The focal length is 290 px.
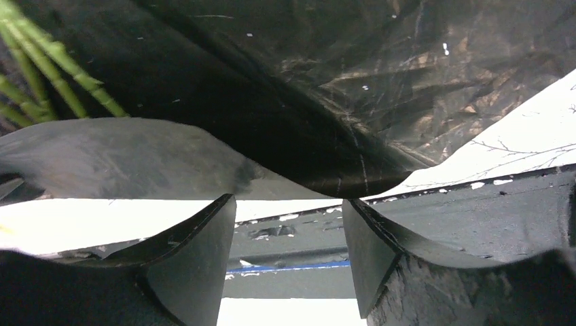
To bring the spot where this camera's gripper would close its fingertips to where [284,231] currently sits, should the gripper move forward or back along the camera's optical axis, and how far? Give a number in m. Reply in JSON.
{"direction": "forward", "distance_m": 0.057}

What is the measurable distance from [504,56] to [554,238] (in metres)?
0.114

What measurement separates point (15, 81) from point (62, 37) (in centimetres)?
5.2

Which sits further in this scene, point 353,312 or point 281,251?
point 353,312

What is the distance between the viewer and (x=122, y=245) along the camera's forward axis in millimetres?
292

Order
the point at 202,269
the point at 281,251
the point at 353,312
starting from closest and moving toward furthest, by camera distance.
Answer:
the point at 202,269 → the point at 281,251 → the point at 353,312

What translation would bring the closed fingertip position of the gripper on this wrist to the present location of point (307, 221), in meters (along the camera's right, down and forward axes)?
(0.012, 0.018, 0.043)

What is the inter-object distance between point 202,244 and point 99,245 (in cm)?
27.9

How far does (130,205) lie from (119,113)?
105 mm

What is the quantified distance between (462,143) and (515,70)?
0.114 feet

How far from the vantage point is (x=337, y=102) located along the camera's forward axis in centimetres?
12.4

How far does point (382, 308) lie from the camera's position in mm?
88

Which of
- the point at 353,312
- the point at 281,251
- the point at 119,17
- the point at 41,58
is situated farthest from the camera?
the point at 353,312

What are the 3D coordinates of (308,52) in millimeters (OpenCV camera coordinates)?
(7, -44, 112)

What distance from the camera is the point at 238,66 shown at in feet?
0.405

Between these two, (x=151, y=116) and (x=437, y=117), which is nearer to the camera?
(x=437, y=117)

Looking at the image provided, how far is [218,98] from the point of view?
0.138 m

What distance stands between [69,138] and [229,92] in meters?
0.108

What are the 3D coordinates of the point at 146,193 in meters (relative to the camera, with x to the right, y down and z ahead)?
(-0.100, 0.019, 0.203)

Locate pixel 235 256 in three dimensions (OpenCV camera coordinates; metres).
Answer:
(-0.047, 0.077, 0.251)

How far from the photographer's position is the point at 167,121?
150 mm

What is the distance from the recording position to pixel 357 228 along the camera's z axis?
0.392 feet

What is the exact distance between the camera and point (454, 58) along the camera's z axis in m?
0.102

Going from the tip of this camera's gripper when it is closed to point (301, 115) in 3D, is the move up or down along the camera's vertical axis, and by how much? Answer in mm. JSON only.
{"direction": "up", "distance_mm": 42}

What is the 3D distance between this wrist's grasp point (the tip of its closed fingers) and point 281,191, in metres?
0.020

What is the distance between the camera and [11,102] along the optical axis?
160 mm
